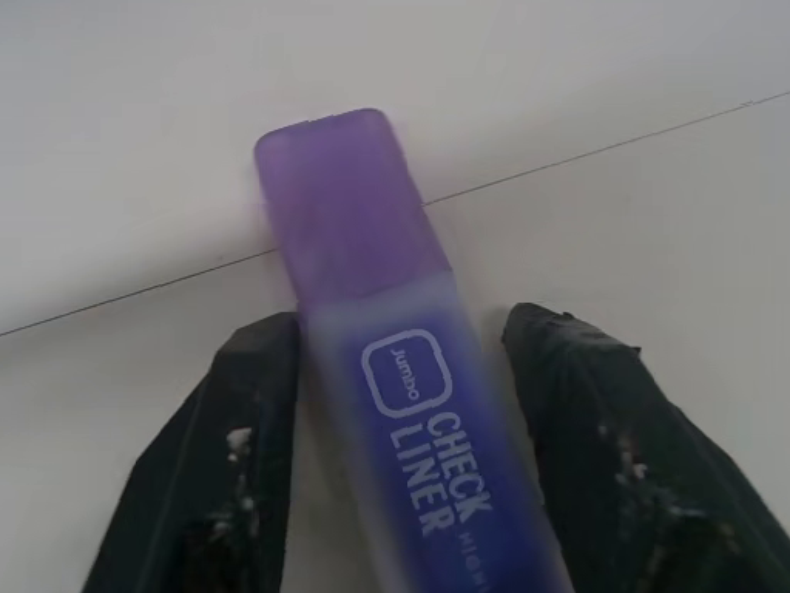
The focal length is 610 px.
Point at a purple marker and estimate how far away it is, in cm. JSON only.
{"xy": [448, 498], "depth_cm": 8.7}
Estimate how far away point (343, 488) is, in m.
0.103
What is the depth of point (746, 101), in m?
0.137
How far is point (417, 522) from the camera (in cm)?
8.6
